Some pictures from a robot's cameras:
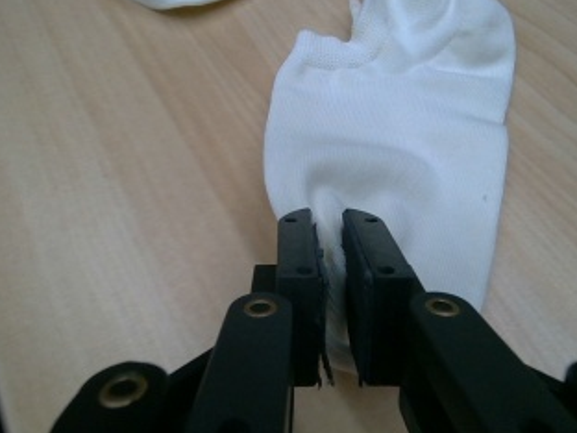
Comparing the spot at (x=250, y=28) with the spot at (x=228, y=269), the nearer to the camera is the spot at (x=228, y=269).
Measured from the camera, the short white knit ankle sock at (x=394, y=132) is 13.0cm away.
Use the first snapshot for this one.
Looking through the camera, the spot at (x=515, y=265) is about 12.7cm away.
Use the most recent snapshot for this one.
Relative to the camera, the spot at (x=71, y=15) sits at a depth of 18.1cm.
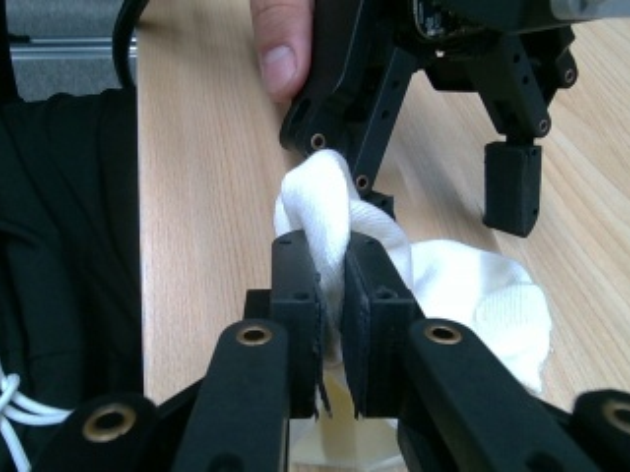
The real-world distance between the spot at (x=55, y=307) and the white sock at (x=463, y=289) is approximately 19.5cm.
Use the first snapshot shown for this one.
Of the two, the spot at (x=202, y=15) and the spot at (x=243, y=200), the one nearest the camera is the spot at (x=243, y=200).
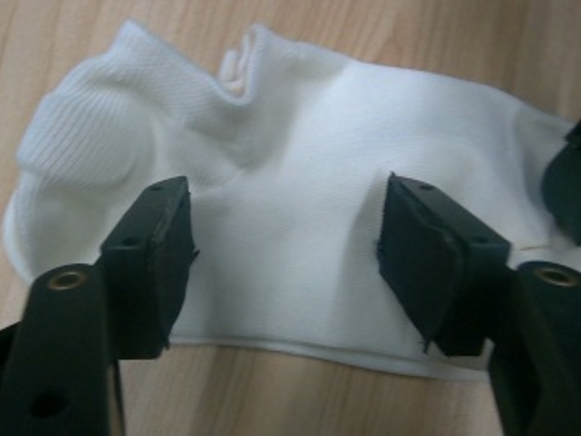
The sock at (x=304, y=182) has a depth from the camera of 10.6cm.
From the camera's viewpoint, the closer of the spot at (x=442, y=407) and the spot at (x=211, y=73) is the spot at (x=442, y=407).
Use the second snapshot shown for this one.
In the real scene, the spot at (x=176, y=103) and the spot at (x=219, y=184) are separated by 5.9cm, point to point.
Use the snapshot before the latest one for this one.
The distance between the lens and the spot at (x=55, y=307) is 21.1cm.
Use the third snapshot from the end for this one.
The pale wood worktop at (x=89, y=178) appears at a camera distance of 14.4cm.
